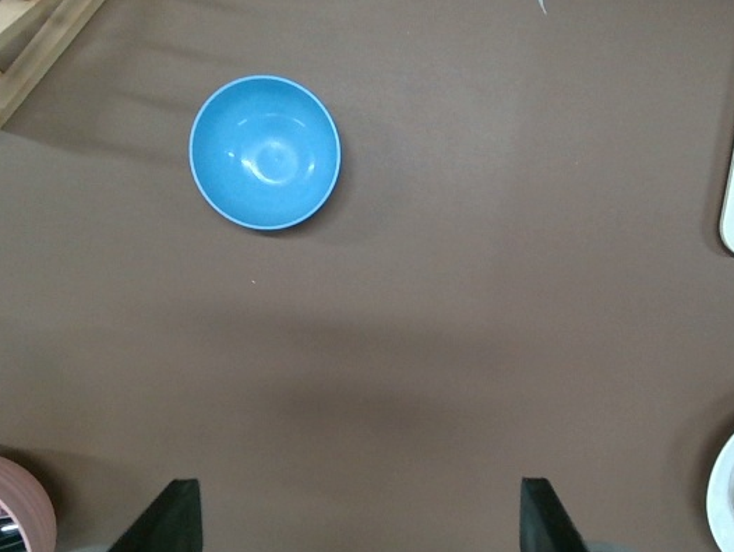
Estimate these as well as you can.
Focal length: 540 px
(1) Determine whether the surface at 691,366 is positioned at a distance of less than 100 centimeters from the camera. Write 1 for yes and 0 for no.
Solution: 1
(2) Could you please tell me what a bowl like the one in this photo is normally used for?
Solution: Holding or serving food.
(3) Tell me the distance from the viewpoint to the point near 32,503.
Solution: 53.0 centimeters.
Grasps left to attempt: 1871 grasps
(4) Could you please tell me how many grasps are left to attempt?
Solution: 1871 grasps
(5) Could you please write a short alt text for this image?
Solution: Overhead view of a blue bowl on a brown surface, with two dark gripper fingers at the bottom edge.
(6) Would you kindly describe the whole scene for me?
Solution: A shiny blue bowl sits on a plain brown surface, seen from above. Part of a wooden object shows at the top left, a pink rounded object at the bottom left, and white objects at the right edge. Two dark gripper fingers reach in from the bottom of the view.
